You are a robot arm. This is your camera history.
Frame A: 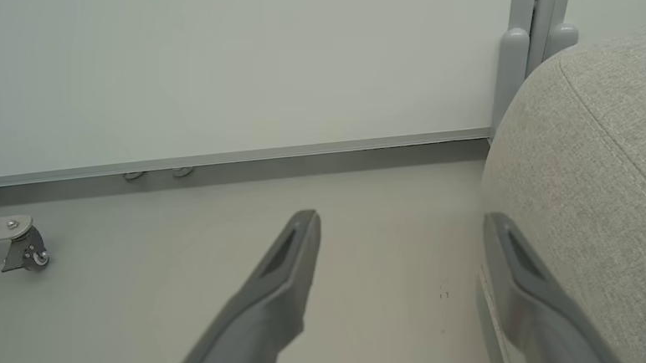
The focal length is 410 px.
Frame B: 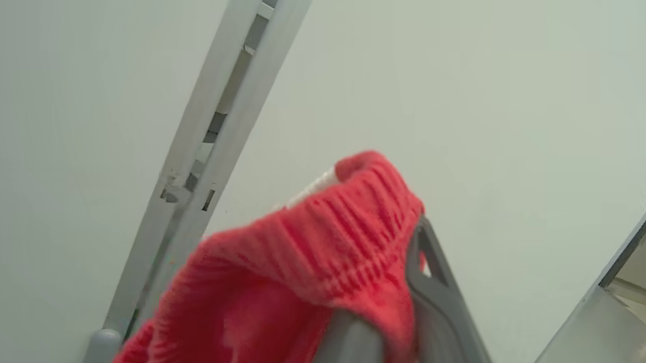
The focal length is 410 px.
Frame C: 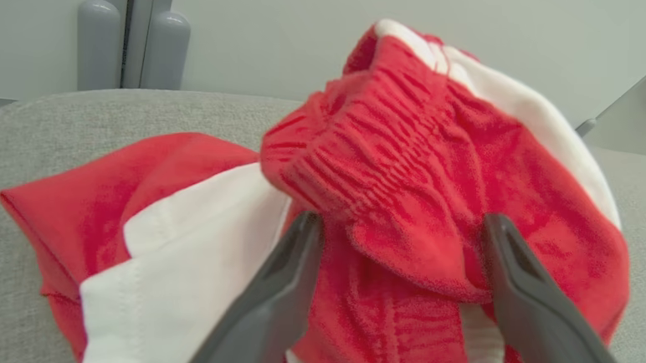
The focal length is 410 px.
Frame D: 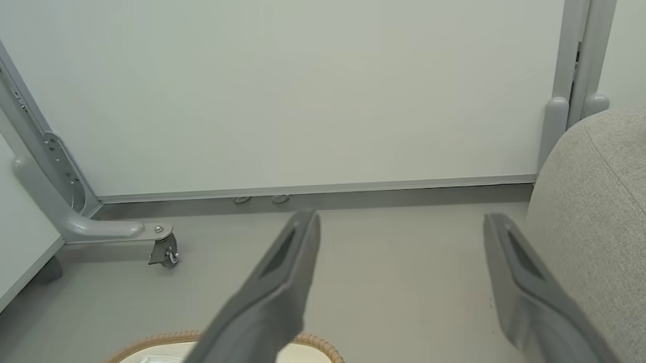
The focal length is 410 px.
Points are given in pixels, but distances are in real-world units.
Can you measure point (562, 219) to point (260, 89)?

About 582 mm.

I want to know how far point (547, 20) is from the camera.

About 626 mm.

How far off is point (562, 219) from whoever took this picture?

About 380 mm.

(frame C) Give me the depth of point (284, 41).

About 575 mm.

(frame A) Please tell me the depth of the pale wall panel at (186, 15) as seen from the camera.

About 592 mm.

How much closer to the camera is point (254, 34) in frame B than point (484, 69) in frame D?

126 mm.

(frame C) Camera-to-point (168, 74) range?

About 561 mm.

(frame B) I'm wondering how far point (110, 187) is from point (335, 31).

About 366 mm.

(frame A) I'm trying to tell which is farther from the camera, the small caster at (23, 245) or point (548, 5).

The small caster at (23, 245).

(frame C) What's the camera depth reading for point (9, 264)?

About 205 mm.

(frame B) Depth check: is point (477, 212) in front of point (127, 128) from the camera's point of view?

No.

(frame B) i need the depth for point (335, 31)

About 572 mm.

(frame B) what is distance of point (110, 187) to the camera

About 594 mm.

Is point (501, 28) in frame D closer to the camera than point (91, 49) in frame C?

No.

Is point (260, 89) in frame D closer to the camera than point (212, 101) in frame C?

No.

